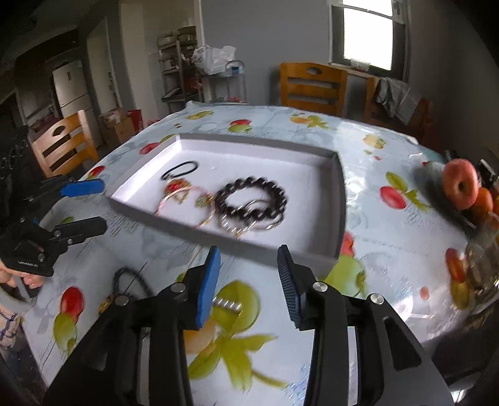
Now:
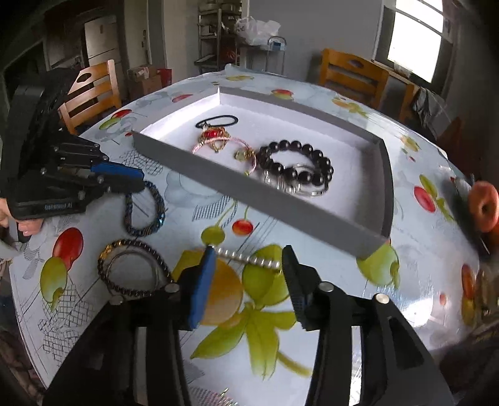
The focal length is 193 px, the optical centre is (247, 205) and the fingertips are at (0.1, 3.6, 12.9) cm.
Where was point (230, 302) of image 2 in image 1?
[204, 334]
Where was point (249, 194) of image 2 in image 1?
[208, 241]
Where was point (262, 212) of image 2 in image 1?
[224, 253]
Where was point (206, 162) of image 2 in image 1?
[169, 221]
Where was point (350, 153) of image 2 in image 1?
[307, 173]
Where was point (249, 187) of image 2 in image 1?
[208, 235]
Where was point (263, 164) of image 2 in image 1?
[220, 209]
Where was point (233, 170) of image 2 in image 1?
[191, 224]
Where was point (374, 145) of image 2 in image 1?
[330, 160]
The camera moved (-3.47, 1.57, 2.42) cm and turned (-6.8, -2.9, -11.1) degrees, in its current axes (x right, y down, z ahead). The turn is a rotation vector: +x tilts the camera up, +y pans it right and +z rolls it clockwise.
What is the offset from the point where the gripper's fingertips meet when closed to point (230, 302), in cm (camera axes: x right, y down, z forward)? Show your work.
Match in image 1: (204, 334)
Lens distortion: too large to triangulate
Depth by eye ≈ 12.2 cm
Right of the camera ≈ -1.2 cm
Down from the camera ≈ 6.8 cm
From the fingertips = (right, down, depth) - fingertips = (-1.2, 6.8, 12.2) - (0.1, 3.6, 12.9) = (-1.3, 3.2, -0.7) cm
Between the fingers? no
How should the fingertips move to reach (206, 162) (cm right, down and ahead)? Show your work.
Match in image 1: (169, 221)
Lens distortion: too large to triangulate
Depth by eye ≈ 16.0 cm
Right of the camera = (x - centre x) × depth / focal length = (206 - 247) × 16.0 / 193 = -3.4 cm
Down from the camera = (y - centre y) × depth / focal length = (162 - 205) × 16.0 / 193 = -3.6 cm
From the fingertips = (right, down, depth) - fingertips = (-3.4, -3.6, 16.0) - (0.1, 3.6, 12.9) = (-3.5, -7.2, 3.1) cm
Between the fingers? no
